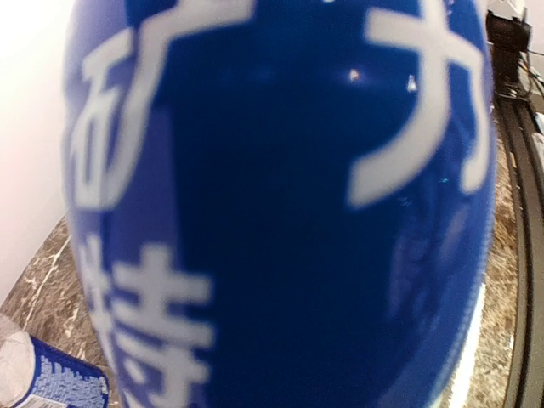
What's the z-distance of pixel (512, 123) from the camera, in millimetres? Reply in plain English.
Pixel (512, 123) appears at a camera distance of 324 mm.

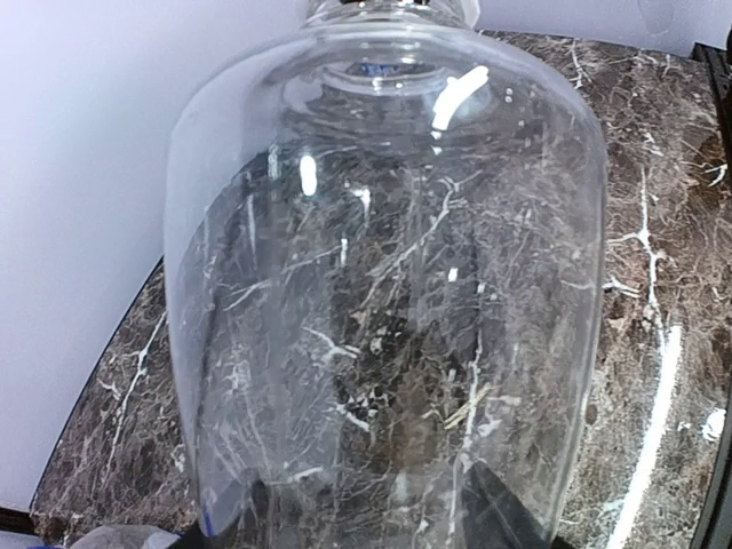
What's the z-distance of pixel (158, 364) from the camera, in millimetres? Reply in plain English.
Pixel (158, 364) appears at a camera distance of 443 mm.

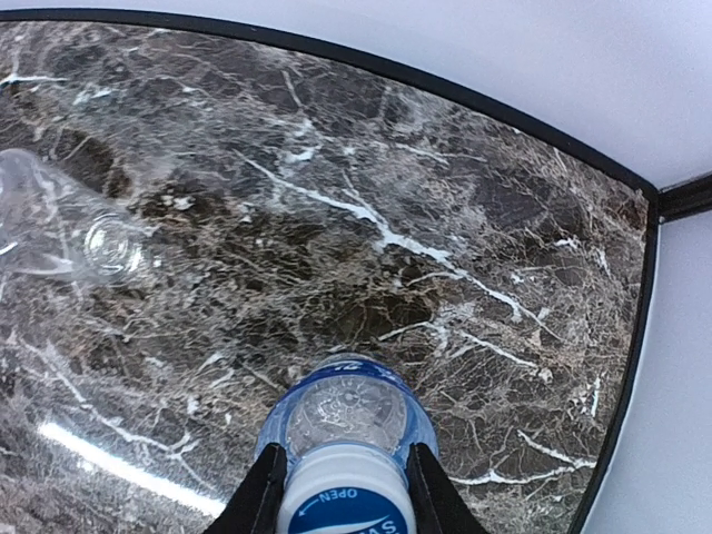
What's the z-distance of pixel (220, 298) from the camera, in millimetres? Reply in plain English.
Pixel (220, 298) appears at a camera distance of 286 mm.

